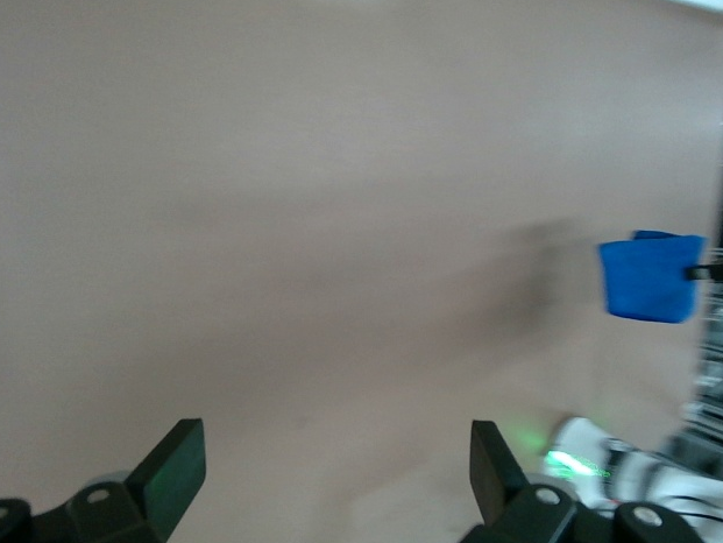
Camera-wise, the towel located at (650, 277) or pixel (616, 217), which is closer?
The towel located at (650, 277)
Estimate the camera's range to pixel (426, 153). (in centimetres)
Approximately 71.7 centimeters
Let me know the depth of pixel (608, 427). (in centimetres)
Approximately 116.2 centimeters
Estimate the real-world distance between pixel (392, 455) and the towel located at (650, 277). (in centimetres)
Approximately 55.6 centimeters
